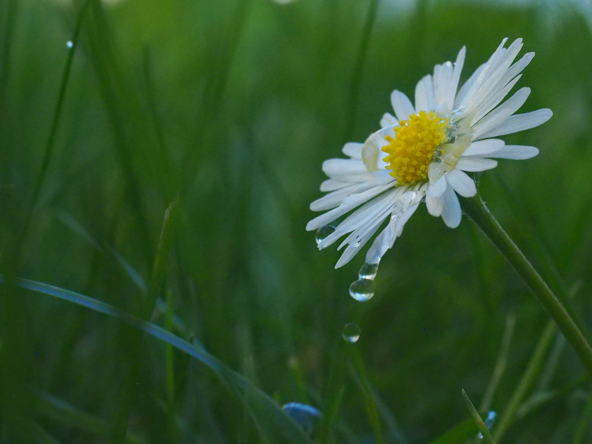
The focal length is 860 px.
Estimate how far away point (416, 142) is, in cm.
7.2
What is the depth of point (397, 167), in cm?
7.3
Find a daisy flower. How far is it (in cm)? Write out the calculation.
Position in the image: (425, 154)
Endpoints: (318, 244), (533, 56)
Apparent span = sqrt((533 - 318)**2 + (244 - 56)**2) = 286 px
Actual span ~ 2.4 cm
Distance from the camera = focal length * actual span / apparent span = 860 * 2.4 / 286 = 7.2 cm
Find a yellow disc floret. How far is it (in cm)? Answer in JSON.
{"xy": [414, 146], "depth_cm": 7.3}
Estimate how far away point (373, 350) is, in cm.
9.7
